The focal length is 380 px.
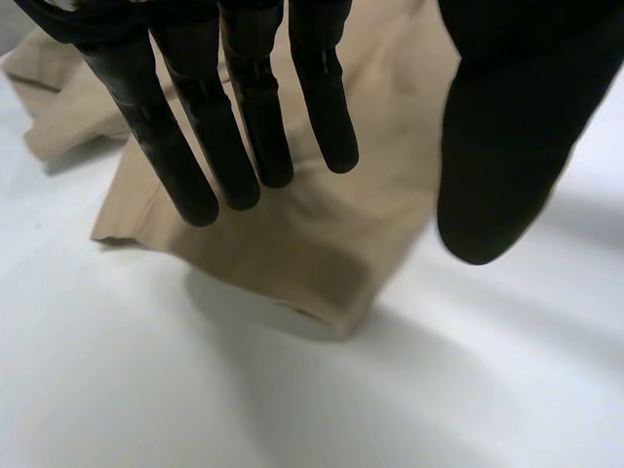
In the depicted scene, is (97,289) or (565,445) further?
(97,289)

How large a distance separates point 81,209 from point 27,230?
0.045m

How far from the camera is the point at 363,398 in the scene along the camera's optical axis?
0.178m

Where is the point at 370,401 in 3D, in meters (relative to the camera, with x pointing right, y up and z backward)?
(0.026, -0.076, -0.176)

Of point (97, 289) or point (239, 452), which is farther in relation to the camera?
point (97, 289)

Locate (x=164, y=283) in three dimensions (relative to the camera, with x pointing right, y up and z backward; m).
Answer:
(-0.092, -0.029, -0.237)

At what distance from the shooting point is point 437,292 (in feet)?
0.646

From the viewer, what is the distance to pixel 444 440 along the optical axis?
162 mm

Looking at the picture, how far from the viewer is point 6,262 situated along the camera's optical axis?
0.277 metres

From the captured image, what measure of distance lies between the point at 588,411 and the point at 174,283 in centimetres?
21.9

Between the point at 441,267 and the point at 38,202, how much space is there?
0.315 m

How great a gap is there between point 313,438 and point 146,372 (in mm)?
99

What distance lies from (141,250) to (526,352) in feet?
0.759

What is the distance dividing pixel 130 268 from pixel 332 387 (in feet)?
0.504

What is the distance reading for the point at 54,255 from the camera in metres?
0.271

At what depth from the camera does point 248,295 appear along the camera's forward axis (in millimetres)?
220

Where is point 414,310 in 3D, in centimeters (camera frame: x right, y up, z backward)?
(5.2, -3.7, -19.4)

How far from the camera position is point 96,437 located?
0.637 feet

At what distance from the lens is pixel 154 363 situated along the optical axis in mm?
210

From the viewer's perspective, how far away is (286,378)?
0.624 ft

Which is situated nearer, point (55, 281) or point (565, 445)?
point (565, 445)
